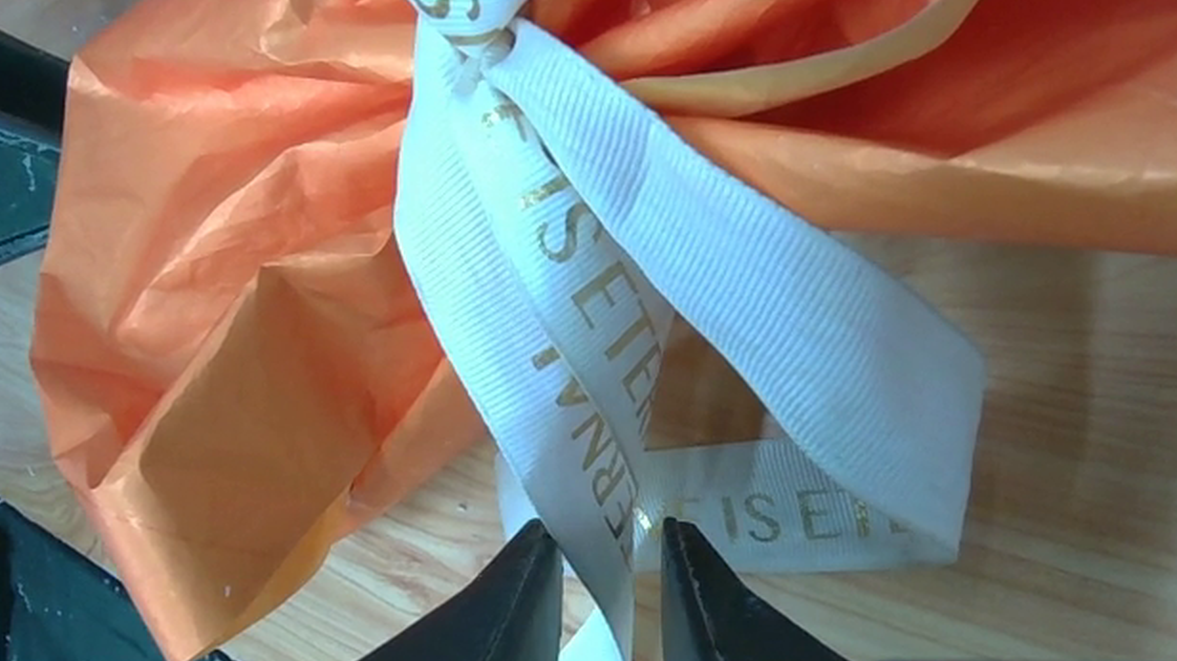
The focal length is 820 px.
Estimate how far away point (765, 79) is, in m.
0.081
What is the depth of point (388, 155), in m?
0.133
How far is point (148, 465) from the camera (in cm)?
12.4
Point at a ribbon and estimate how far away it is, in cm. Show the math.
Position in the image: (577, 235)
Endpoints: (474, 404), (915, 292)
Apparent span = sqrt((915 - 474)**2 + (404 - 292)**2) = 455 px
Physical span ~ 6.1 cm
Distance from the camera = focal length * physical span / apparent span = 820 * 6.1 / 455 = 11.0 cm
